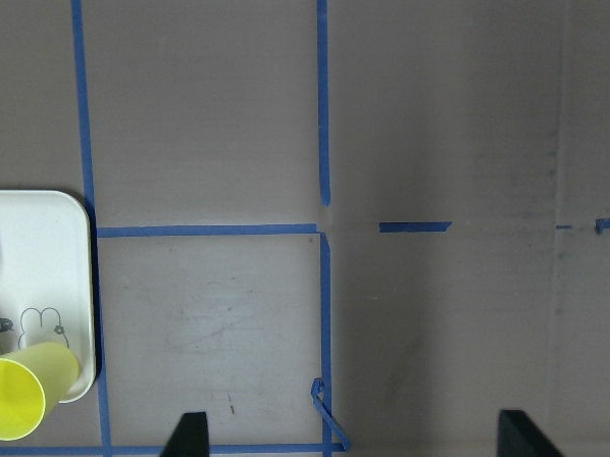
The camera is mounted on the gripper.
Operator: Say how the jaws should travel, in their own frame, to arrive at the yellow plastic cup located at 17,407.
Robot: 12.1 inches left, 5.1 inches down and 11.3 inches forward
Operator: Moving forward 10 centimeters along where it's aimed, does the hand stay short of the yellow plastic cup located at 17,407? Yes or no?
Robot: yes
